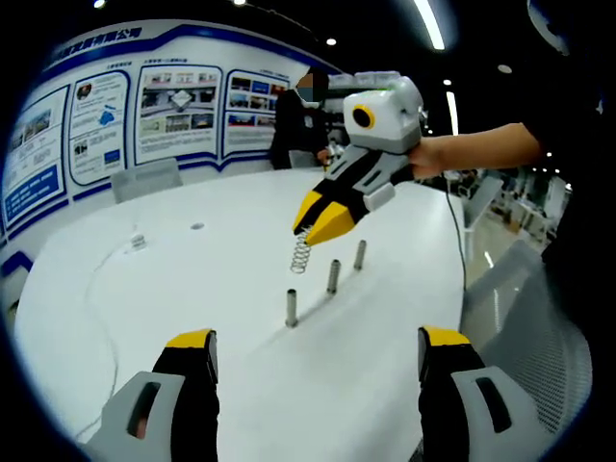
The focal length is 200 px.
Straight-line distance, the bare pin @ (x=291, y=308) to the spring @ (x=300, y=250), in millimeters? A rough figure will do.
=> about 78 millimeters
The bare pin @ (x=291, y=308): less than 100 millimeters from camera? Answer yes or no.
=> no
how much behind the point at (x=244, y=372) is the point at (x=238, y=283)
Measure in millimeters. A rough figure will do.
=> about 134 millimeters
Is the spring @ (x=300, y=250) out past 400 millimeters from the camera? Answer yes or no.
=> no
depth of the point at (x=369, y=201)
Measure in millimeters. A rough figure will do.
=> about 181 millimeters
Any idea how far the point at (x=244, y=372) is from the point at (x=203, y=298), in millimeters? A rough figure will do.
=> about 139 millimeters
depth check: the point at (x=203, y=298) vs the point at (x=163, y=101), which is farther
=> the point at (x=163, y=101)
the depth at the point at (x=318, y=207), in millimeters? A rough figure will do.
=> about 207 millimeters
